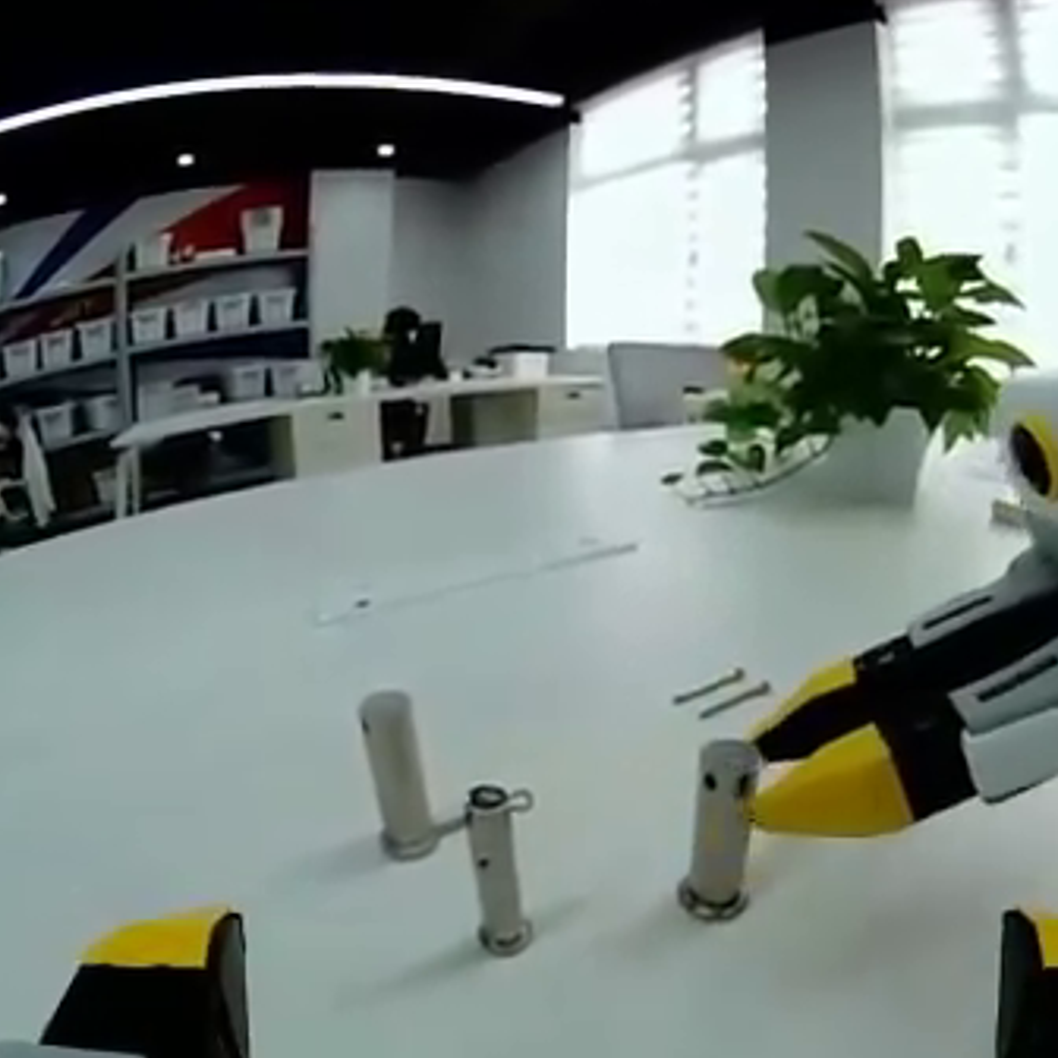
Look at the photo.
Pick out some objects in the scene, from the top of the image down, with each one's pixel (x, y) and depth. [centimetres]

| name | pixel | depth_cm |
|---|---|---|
| white storage box | [262, 228] | 404.4 |
| white storage box | [275, 307] | 430.9 |
| white storage box | [231, 313] | 410.1 |
| white storage box | [190, 316] | 388.1 |
| green potted plant | [354, 357] | 309.7 |
| green potted plant | [858, 363] | 74.2 |
| white storage box | [51, 423] | 348.1 |
| white desk | [325, 432] | 269.9 |
| metal cylinder | [728, 769] | 19.8 |
| metal cylinder | [410, 829] | 24.3 |
| metal cylinder | [505, 930] | 20.2 |

